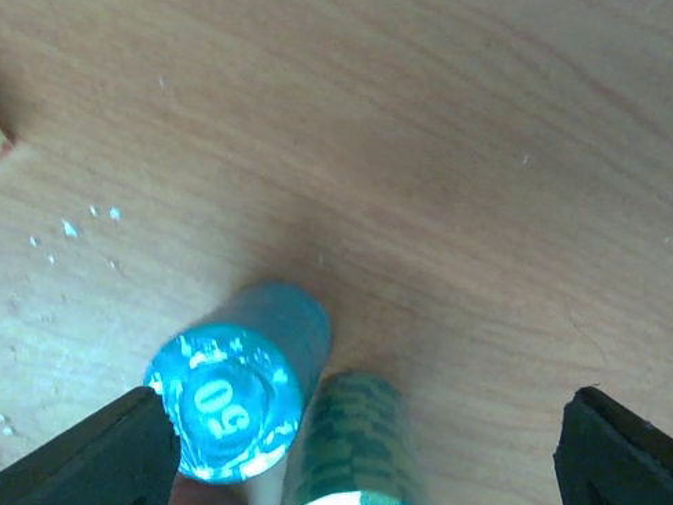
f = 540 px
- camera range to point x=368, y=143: 6.9 inches
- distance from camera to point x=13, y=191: 6.9 inches
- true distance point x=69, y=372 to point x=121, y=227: 2.1 inches
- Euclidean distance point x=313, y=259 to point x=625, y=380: 4.8 inches
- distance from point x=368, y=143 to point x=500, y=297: 2.7 inches
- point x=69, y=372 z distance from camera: 7.3 inches
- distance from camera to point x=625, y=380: 7.6 inches
